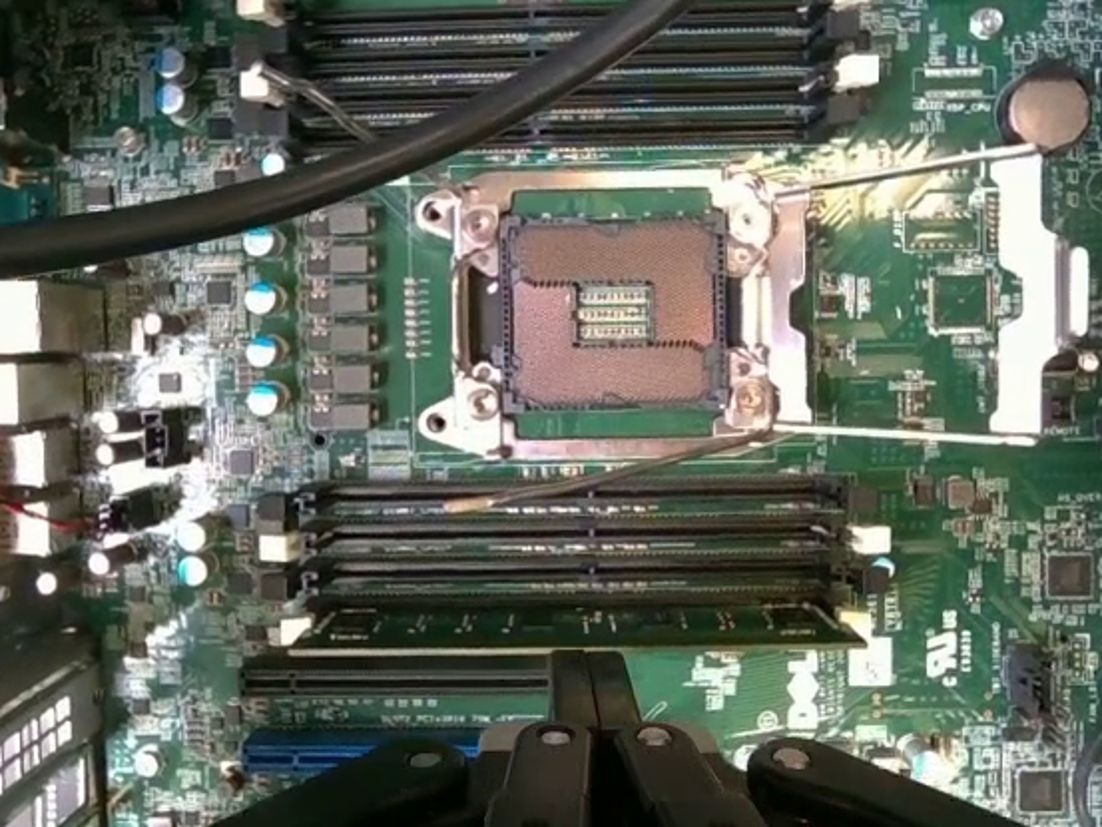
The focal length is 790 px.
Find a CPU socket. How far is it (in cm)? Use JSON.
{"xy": [594, 307], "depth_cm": 21.0}
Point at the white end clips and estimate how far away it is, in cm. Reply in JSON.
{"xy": [283, 547], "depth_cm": 19.4}
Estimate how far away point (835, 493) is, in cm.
19.7
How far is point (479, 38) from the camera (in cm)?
20.7
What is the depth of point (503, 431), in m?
0.210
